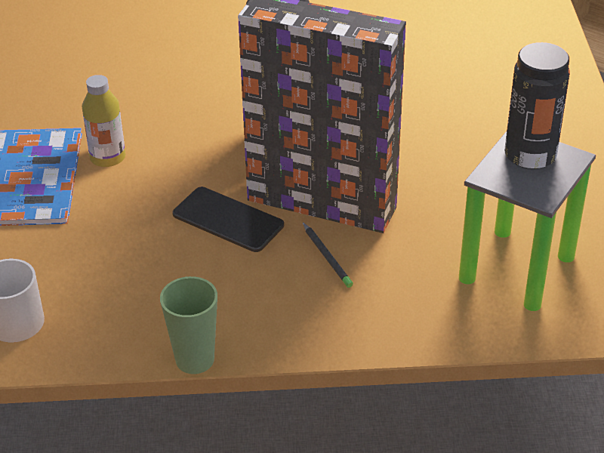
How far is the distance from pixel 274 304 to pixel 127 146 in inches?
15.73

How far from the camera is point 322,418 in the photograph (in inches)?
100.89

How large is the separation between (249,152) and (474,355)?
1.368 feet

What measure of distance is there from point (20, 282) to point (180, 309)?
0.226 metres

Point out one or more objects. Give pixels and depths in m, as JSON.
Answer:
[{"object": "cup", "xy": [191, 329], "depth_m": 1.496}, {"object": "phone", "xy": [229, 219], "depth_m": 1.758}]

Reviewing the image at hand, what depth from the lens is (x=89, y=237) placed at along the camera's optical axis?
1.746 meters

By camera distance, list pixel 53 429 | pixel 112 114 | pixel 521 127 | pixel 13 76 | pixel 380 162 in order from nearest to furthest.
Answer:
pixel 521 127 → pixel 380 162 → pixel 112 114 → pixel 13 76 → pixel 53 429

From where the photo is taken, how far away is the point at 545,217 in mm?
1527

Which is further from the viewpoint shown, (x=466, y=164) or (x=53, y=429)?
(x=53, y=429)

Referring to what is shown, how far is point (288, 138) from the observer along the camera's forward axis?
169.7cm

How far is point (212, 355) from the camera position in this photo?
1558 millimetres

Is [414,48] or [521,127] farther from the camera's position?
[414,48]

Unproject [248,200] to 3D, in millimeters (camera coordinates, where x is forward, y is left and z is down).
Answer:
(1799, 76, -37)

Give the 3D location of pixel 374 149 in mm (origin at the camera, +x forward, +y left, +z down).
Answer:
(1656, -93, -99)

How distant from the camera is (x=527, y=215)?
5.807ft

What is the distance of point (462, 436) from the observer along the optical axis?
99.45 inches

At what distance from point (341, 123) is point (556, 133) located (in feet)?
0.908

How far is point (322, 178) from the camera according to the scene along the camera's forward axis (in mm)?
1721
